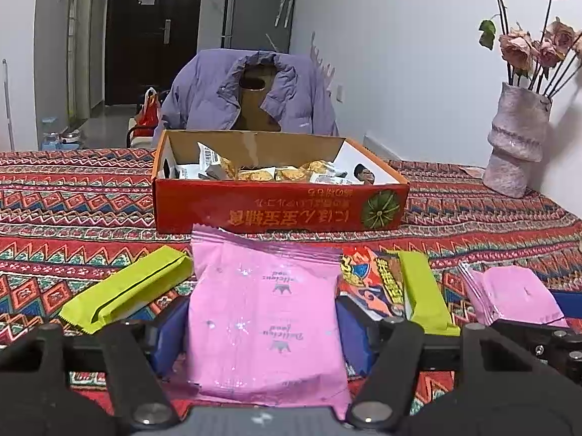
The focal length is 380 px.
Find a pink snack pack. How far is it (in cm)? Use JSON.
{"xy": [262, 315], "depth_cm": 13.7}
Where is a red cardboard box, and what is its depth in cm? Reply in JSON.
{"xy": [240, 206], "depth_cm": 43.5}
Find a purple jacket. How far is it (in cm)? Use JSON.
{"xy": [204, 95], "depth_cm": 124.9}
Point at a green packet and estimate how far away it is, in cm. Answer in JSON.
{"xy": [154, 275], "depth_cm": 33.2}
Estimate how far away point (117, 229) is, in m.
0.43
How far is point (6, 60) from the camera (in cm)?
208.4
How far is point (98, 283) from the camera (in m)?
0.34
